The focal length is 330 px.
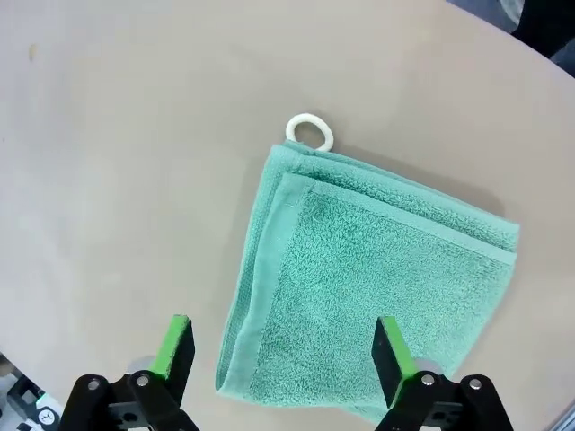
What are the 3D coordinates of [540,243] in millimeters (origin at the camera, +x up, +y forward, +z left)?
(-15, 181, -178)

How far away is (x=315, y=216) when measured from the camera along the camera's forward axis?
0.636 feet

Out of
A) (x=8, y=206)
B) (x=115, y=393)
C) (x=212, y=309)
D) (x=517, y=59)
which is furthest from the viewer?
(x=8, y=206)

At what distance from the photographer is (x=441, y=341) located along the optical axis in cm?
21.2

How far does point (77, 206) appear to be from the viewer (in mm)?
247

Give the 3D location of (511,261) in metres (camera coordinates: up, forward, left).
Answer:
(-0.026, 0.179, -0.147)

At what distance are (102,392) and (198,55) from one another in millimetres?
198

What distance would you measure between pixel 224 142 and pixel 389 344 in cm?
15.7

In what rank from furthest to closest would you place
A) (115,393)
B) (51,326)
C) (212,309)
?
(51,326)
(212,309)
(115,393)

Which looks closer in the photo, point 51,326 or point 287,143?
point 287,143

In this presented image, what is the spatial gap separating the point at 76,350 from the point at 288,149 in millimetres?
349

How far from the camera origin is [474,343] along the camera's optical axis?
21.1cm

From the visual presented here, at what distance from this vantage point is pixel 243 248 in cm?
22.5

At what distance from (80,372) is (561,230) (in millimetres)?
527

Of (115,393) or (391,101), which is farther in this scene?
(391,101)

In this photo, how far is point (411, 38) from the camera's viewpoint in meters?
0.164

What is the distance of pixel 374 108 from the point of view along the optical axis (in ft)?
0.595

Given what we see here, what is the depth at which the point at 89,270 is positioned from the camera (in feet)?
0.874

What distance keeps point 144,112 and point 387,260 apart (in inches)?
7.72

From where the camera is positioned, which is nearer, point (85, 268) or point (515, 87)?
point (515, 87)

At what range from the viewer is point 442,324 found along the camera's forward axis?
0.682ft

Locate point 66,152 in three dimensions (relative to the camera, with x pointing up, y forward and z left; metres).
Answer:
(0.061, 0.234, 0.194)

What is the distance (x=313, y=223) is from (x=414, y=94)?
10.0 cm
